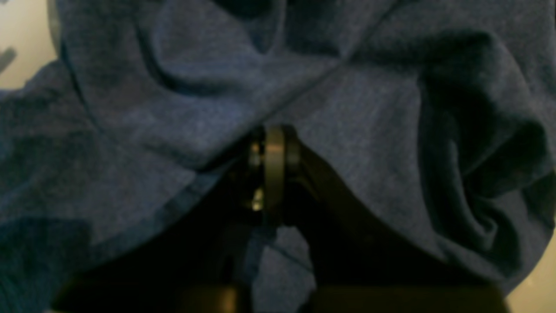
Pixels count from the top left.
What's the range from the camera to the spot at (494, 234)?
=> 14.1 cm.
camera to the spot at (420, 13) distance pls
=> 12.3 cm.
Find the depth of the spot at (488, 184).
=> 14.1 cm.
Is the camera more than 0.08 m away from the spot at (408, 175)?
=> Yes.
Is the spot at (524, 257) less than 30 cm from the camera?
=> Yes.
